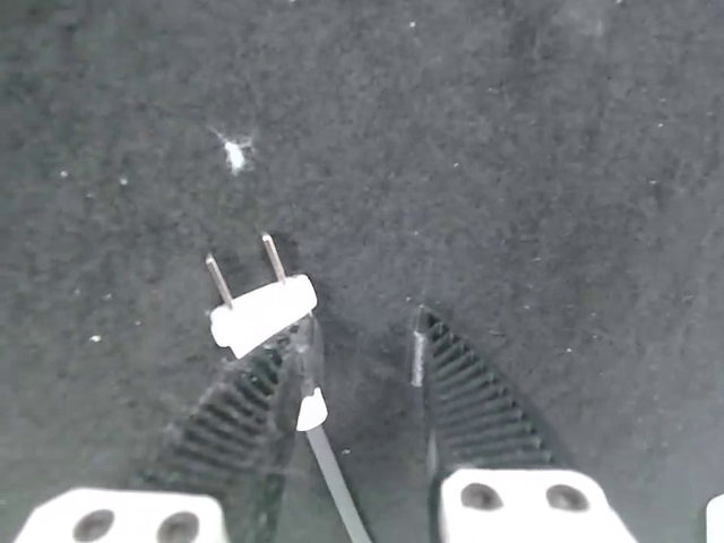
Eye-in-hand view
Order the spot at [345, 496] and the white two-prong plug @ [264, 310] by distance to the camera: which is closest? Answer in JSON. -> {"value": "white two-prong plug @ [264, 310]"}
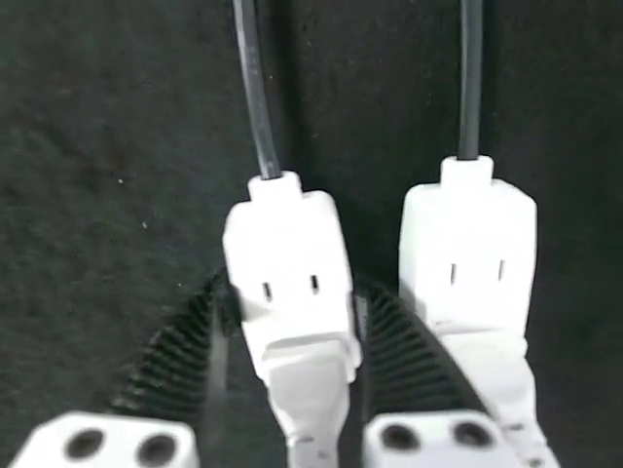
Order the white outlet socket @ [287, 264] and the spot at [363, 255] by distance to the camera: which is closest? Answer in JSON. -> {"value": "white outlet socket @ [287, 264]"}
